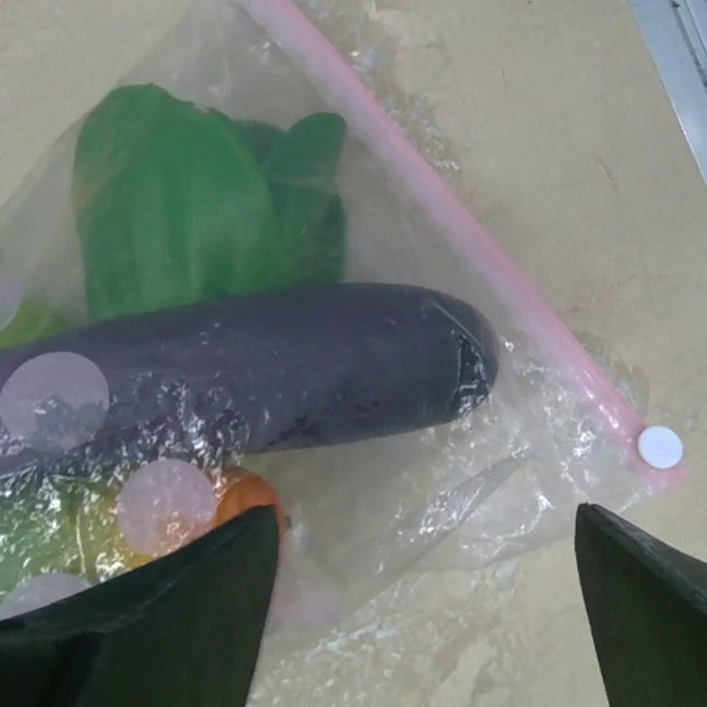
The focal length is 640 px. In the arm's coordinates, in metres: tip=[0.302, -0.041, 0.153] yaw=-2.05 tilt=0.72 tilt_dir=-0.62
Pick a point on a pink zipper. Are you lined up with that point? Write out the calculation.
Pink zipper: pixel (463, 243)
Going straight down, the gripper lands at: (387, 435)
Error right in the picture ~ 0.034 m
Error up in the picture ~ 0.086 m
Picture right, in the arm's axes = (cos(yaw), sin(yaw)) = (cos(-2.05), sin(-2.05)) = (-0.461, -0.887)
Picture up, in the arm's axes = (-sin(yaw), cos(yaw)) = (0.887, -0.461)
Move = error right * picture right + error up * picture up = 0.034 * (-0.461, -0.887) + 0.086 * (0.887, -0.461) = (0.061, -0.070) m
Target = tip + move = (0.302, -0.041) + (0.061, -0.070) = (0.363, -0.111) m
Distance to move = sqrt(0.061**2 + (-0.070)**2) = 0.093 m
Lined up (within 0.02 m)? 0.093 >= 0.02, so no
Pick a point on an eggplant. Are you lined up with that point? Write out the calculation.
Eggplant: pixel (242, 368)
Going straight down, the gripper lands at: (387, 435)
Error right in the picture ~ -0.046 m
Error up in the picture ~ 0.034 m
Picture right, in the arm's axes = (cos(yaw), sin(yaw)) = (cos(-2.05), sin(-2.05)) = (-0.461, -0.887)
Picture up, in the arm's axes = (-sin(yaw), cos(yaw)) = (0.887, -0.461)
Move = error right * picture right + error up * picture up = -0.046 * (-0.461, -0.887) + 0.034 * (0.887, -0.461) = (0.051, 0.025) m
Target = tip + move = (0.302, -0.041) + (0.051, 0.025) = (0.353, -0.016) m
Distance to move = sqrt(0.051**2 + 0.025**2) = 0.057 m
Lined up (within 0.02 m)? 0.057 >= 0.02, so no
